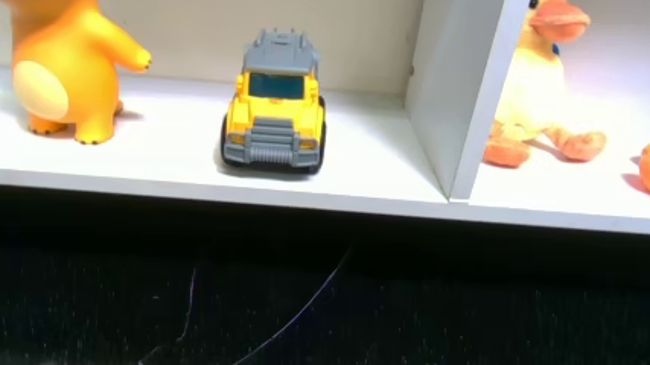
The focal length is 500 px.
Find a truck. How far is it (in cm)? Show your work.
Pixel: (274, 126)
Edges: (234, 95), (325, 104)
Size in pixels = √((325 − 234)² + (104 − 95)²) = 91 px
Actual size ≈ 5.3 cm
Distance from the camera = focal length × actual size / size in pixels = 500 × 5.3 / 91 = 29.1 cm
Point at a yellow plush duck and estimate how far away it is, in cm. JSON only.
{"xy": [530, 110], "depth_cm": 33.1}
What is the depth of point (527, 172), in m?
0.333
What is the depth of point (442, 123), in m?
0.317
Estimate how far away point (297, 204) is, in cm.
29.6
